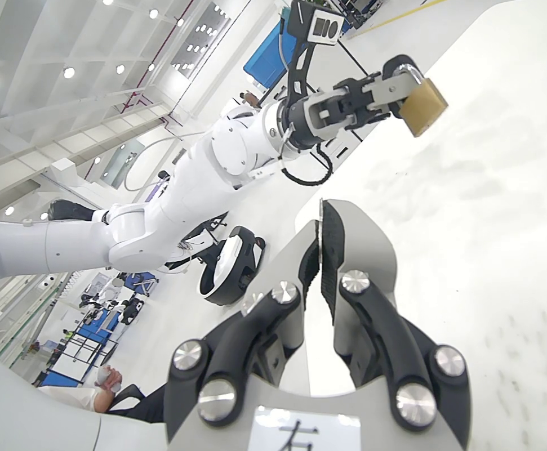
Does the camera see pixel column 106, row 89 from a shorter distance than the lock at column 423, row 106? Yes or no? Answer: no
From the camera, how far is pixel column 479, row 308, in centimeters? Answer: About 19.5 centimeters.
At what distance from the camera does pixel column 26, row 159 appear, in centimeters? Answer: Roughly 430.5 centimeters from the viewpoint.
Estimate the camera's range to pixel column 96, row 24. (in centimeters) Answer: Somewhere near 391.2 centimeters.
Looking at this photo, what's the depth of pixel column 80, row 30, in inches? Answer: It's 148.1 inches away.
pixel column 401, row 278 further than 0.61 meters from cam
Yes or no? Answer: no
